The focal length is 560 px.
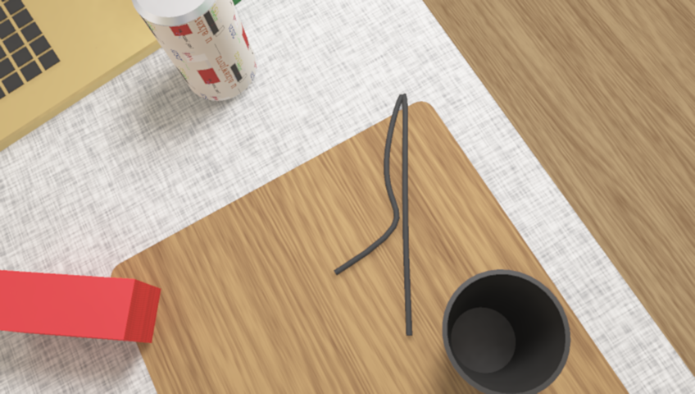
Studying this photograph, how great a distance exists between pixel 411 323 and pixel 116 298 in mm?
219

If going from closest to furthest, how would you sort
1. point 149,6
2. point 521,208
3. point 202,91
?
1. point 149,6
2. point 521,208
3. point 202,91

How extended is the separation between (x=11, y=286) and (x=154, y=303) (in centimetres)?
10.1

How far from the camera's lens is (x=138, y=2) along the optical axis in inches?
15.42

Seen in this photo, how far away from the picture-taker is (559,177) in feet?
4.082

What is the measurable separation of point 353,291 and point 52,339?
0.804 ft

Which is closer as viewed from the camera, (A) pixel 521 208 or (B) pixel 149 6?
(B) pixel 149 6

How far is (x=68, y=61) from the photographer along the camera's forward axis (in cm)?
51.1

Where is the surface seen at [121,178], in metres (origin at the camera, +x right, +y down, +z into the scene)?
(-0.197, -0.016, 0.485)

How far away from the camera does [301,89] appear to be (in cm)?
50.0

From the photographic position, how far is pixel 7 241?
18.71 inches

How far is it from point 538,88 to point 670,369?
1.005m

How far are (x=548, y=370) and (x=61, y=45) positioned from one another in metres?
0.494

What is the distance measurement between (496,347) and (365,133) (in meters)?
0.203

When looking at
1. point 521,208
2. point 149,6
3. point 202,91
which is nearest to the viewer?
point 149,6

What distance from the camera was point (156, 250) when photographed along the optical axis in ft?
1.517

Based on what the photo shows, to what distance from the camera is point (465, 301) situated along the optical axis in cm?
39.2

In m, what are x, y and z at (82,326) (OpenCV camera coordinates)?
(-0.189, 0.092, 0.397)

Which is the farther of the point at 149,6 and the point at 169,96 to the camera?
the point at 169,96

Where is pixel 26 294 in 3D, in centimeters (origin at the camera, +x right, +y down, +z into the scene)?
(-23.5, 7.1, 40.7)

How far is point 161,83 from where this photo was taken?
0.511 m

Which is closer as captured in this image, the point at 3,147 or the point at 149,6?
the point at 149,6

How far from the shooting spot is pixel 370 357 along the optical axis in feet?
1.394
